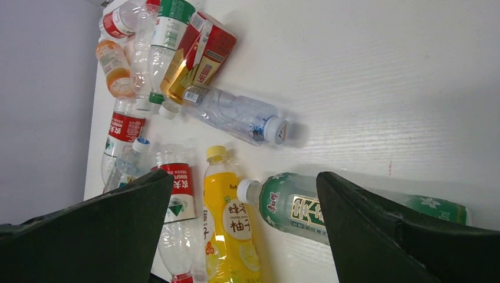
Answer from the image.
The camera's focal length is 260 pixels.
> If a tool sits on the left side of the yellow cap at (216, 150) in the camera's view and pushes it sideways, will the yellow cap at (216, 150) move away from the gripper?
no
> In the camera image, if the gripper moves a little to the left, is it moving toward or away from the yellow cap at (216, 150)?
toward
